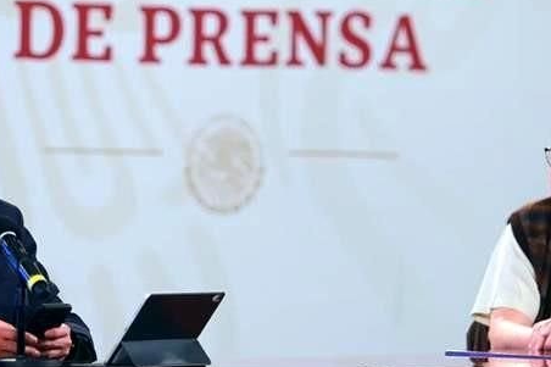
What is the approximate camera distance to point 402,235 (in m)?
12.3

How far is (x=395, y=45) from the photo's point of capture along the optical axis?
12.2 meters

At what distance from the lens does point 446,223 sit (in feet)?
40.7

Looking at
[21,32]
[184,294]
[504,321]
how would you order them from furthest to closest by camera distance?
[21,32] > [504,321] > [184,294]

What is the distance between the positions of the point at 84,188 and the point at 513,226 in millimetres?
2134

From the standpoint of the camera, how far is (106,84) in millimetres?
11634

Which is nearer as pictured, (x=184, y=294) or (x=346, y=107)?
(x=184, y=294)

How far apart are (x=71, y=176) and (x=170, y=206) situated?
1.18 ft

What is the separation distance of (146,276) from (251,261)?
0.40m

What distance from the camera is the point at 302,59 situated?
39.6ft

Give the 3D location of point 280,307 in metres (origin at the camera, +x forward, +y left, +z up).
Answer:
(12.05, -0.02, -0.35)

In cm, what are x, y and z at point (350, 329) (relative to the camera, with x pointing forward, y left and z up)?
(1217, -21, -42)

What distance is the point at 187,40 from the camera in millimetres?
11781

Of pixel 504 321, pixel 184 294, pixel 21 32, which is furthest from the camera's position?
pixel 21 32

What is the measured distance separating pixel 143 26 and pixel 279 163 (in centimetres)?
66

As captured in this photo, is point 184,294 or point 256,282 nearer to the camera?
point 184,294

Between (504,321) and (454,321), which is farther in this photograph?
(454,321)

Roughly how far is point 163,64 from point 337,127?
26.0 inches

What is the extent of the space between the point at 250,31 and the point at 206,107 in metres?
0.26

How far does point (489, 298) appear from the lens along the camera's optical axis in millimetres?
9772

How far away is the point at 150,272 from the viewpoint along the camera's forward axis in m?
11.8

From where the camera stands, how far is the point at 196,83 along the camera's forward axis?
11.8 metres

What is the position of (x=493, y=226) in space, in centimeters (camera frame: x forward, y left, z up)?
(1249, -64, -13)
